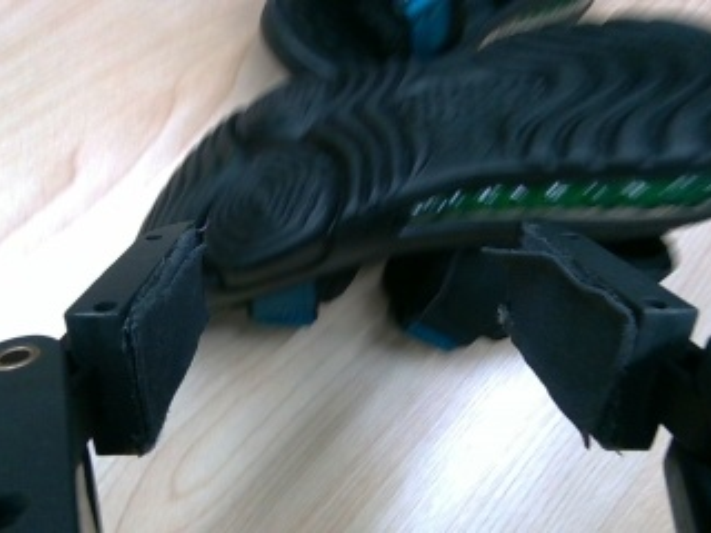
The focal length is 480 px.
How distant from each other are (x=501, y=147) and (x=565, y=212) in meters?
0.02

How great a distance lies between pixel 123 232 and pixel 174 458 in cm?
8.6

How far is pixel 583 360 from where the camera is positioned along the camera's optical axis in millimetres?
83

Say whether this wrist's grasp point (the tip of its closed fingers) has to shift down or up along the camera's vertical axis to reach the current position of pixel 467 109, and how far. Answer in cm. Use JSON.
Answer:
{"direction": "up", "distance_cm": 3.9}

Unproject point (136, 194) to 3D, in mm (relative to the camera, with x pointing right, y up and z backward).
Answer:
(-87, 29, -187)

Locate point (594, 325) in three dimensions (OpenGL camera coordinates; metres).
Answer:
(0.038, -0.009, -0.080)

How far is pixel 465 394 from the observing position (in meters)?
0.17

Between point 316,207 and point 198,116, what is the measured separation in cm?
10.8

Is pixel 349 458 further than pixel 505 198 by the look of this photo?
Yes

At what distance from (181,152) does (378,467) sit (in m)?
0.14

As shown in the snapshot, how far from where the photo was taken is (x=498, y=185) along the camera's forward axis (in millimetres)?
130

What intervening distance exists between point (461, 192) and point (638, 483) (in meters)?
0.12

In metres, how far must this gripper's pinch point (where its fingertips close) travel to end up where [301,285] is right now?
0.04

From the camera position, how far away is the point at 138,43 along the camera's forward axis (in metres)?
0.22

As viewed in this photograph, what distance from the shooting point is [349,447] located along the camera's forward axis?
0.527 feet

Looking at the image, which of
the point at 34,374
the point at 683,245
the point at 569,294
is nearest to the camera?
the point at 34,374

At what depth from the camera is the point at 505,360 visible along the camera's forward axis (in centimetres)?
17.9

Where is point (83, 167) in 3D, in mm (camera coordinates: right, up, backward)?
(-111, 40, -189)

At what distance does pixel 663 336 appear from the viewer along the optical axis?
0.07 m

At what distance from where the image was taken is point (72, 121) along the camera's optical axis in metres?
0.20

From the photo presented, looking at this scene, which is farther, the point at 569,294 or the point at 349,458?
the point at 349,458

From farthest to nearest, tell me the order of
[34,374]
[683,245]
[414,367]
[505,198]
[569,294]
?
[683,245] → [414,367] → [505,198] → [569,294] → [34,374]

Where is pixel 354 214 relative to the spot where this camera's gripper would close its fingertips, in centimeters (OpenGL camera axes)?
(0.2, 0.9, -1.9)

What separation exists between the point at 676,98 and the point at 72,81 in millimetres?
225

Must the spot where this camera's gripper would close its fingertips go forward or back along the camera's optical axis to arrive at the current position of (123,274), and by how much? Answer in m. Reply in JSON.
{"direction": "back", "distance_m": 0.028}

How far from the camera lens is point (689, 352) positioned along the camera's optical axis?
74mm

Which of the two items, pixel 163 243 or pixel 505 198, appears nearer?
pixel 163 243
